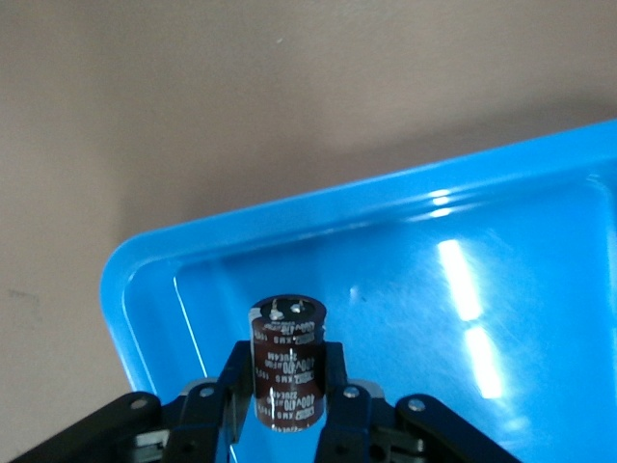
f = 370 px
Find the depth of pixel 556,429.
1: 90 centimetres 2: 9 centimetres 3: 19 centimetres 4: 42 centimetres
3

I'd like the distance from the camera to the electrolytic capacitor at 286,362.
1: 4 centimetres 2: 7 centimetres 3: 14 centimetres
3

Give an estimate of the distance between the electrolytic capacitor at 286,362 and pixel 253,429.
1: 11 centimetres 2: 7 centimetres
1

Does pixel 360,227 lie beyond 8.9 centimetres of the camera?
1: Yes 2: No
1

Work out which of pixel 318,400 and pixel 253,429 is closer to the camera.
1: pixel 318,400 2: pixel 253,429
1

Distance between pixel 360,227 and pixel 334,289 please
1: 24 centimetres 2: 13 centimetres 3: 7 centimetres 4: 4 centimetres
4

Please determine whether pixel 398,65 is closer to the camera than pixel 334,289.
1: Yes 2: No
1

